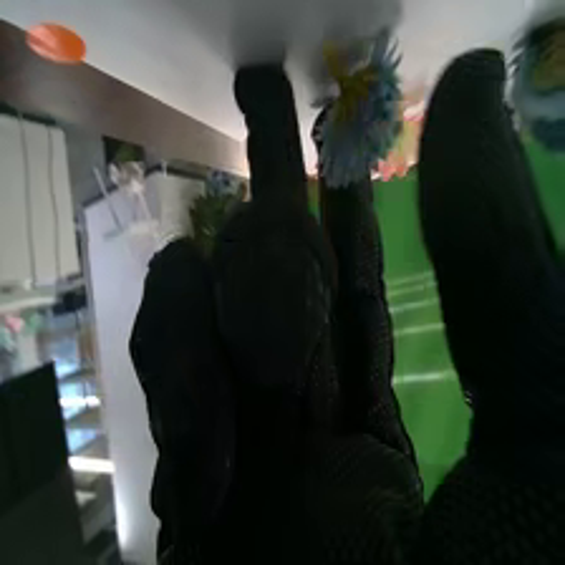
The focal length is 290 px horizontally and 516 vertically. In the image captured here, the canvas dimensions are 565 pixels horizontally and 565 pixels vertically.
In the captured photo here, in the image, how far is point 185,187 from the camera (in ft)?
9.961

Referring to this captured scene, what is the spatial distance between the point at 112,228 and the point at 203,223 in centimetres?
87.9

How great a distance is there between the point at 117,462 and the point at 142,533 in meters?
0.488

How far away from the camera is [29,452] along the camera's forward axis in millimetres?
642

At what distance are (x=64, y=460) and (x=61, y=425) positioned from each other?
0.051m

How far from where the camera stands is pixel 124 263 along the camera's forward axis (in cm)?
280.6

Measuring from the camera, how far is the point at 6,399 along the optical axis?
612mm

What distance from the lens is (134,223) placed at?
108.16 inches

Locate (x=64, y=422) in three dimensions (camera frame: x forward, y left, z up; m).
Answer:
(0.714, 0.559, -0.202)

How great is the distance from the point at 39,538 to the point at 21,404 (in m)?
0.182

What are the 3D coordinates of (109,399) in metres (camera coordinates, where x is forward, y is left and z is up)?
(2.942, 1.825, -0.698)

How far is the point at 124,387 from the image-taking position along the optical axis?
288.3cm

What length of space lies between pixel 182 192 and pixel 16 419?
251.4 centimetres

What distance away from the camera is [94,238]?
9.511ft

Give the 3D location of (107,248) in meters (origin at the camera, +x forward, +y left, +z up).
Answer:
(2.859, 1.799, 0.183)

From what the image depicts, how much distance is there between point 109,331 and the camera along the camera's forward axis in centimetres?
290.1

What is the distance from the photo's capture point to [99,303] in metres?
2.919
